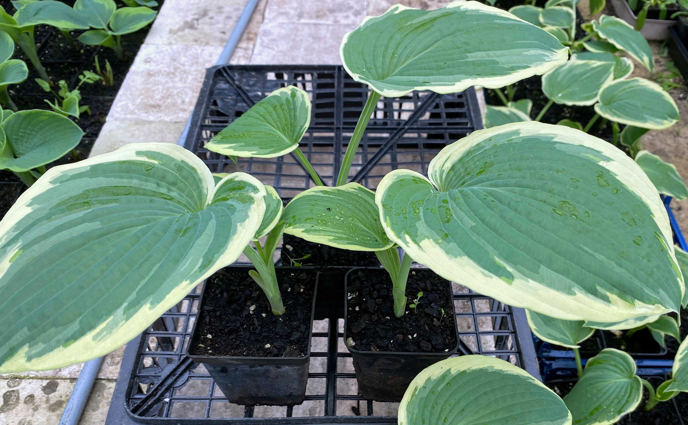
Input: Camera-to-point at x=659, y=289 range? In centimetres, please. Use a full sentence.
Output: Measured from the camera, the point at x=659, y=289 is 27.9 cm away.
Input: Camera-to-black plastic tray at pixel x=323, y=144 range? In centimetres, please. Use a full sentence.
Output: Measured from the camera, the black plastic tray at pixel x=323, y=144 is 62.2 cm away.
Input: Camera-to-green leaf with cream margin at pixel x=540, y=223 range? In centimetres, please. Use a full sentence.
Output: Measured from the camera, the green leaf with cream margin at pixel x=540, y=223 is 30.2 cm away.
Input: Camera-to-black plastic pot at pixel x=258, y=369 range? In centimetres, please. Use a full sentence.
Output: Measured from the camera, the black plastic pot at pixel x=258, y=369 is 41.9 cm away.
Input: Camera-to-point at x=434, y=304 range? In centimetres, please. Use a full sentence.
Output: Measured from the camera, the point at x=434, y=304 is 44.3 cm away.
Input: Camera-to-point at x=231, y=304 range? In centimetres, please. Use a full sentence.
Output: Measured from the camera, the point at x=231, y=304 is 44.4 cm away.
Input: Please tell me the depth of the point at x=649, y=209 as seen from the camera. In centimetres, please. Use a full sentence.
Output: The z-distance from the camera to the point at x=649, y=209 is 30.1 cm.
